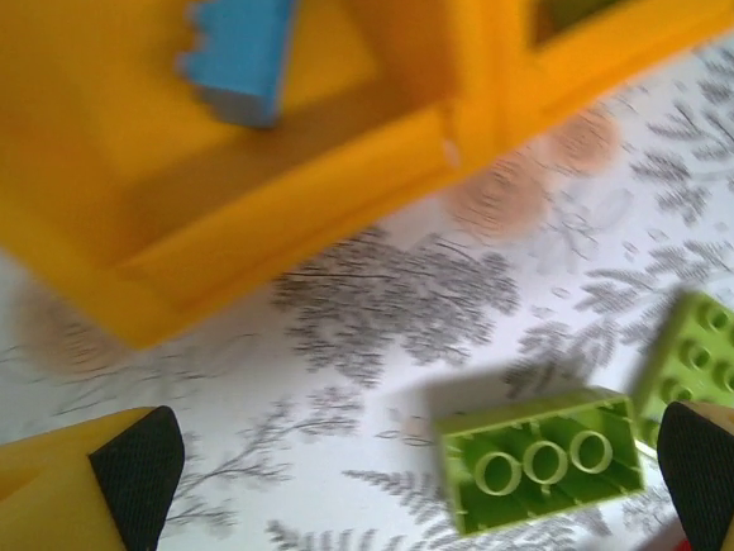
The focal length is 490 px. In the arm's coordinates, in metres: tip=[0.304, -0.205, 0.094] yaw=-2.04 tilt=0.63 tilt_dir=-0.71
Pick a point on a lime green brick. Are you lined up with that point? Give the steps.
Lime green brick: pixel (544, 456)
Where the gripper would land, going straight down: (378, 381)
Error right in the picture ≈ 0.052 m
Error up in the picture ≈ -0.024 m
Picture right, in the arm's axes = (cos(yaw), sin(yaw)) = (cos(-2.04), sin(-2.04)) = (-0.452, -0.892)
Picture up, in the arm's axes = (-sin(yaw), cos(yaw)) = (0.892, -0.452)
Move = error right × picture right + error up × picture up = 0.052 × (-0.452, -0.892) + (-0.024) × (0.892, -0.452) = (-0.045, -0.036) m
New position = tip + move = (0.304, -0.205) + (-0.045, -0.036) = (0.259, -0.241) m
Length of the move = √((-0.045)² + (-0.036)²) = 0.058 m
Lined up (within 0.02 m)? 0.058 ≥ 0.02, so no
